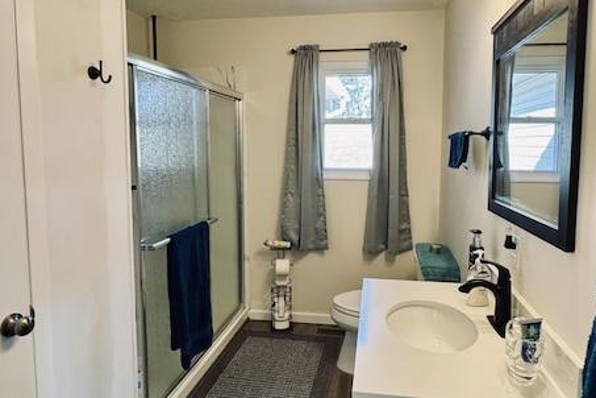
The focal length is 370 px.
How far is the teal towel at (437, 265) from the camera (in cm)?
208.6
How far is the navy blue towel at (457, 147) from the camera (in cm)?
187.9
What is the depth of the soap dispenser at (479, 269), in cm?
145.7
